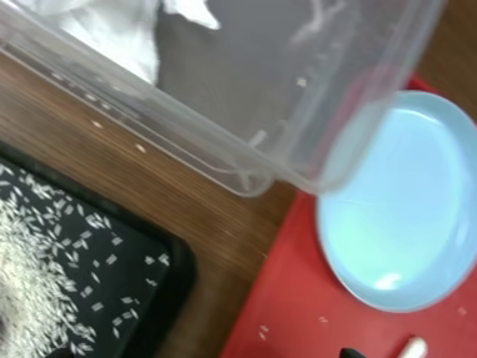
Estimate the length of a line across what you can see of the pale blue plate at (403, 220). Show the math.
Actual span ~ 18.1 cm
Opposite edges: (351, 291), (476, 128)
Span in the image = sqrt((476 - 351)**2 + (291 - 128)**2) = 205 px
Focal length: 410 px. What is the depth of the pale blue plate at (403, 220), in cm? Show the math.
Depth = focal length * actual span / span in the image = 410 * 18.1 / 205 = 36.2 cm
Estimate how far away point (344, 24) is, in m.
0.318
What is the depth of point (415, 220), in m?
0.364
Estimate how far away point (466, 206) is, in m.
0.378
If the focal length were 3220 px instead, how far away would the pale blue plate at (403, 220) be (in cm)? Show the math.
Depth = focal length * actual span / span in the image = 3220 * 18.1 / 205 = 284.3 cm
